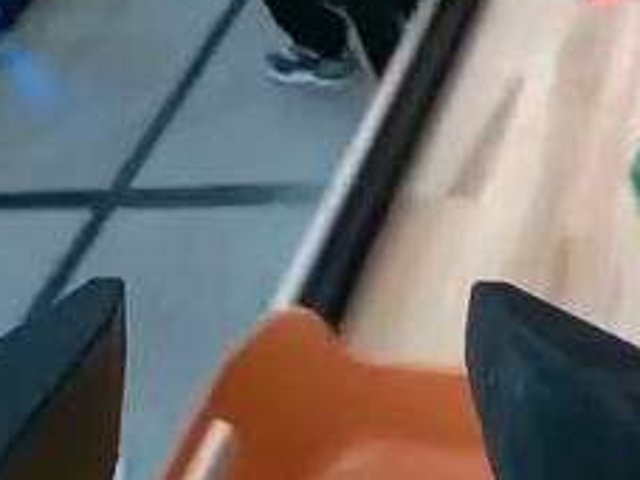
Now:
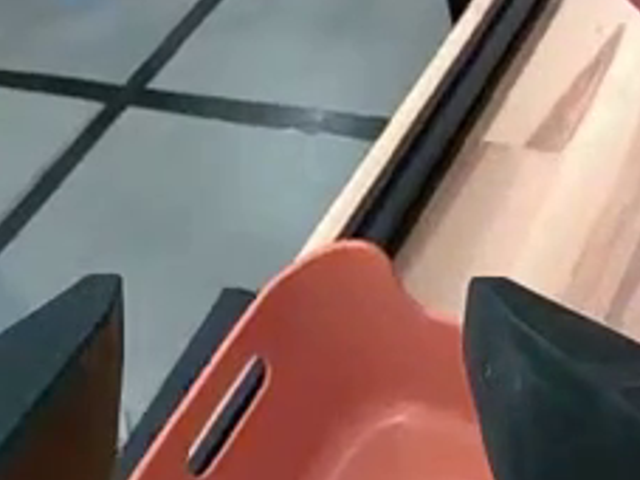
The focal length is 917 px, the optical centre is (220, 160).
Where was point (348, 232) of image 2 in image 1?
[299, 298]
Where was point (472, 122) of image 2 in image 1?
[398, 181]
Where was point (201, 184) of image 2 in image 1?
[196, 273]
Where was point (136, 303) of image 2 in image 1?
[151, 400]
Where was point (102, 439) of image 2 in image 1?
on the gripper
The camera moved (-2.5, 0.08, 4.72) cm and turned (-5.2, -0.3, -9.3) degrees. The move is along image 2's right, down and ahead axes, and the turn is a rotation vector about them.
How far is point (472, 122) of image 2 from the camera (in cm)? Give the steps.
In image 1: (398, 181)
Lens distortion: small
With the camera's turn undone = (398, 181) rotated by (5.2, 0.3, 9.3) degrees = (404, 127)
Disparity in x = 404 - 472 = -68 px
Pixels from centre = 404 - 220 = 184 px
Depth = (focal length · move right - pixels from centre · move ahead) / disparity = (917 · (-2.5) - 184 · 4.72) / (-68) = (-2292.5 - 868.48) / (-68) = -3160.98 / (-68) = 46.5 cm
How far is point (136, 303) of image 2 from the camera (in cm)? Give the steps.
In image 1: (151, 400)
Lens distortion: small
With the camera's turn undone = (151, 400) rotated by (5.2, 0.3, 9.3) degrees = (127, 300)
Disparity in x = 127 - 136 = -9 px, too small to triangulate
Depth by eye ≈ 170.2 cm
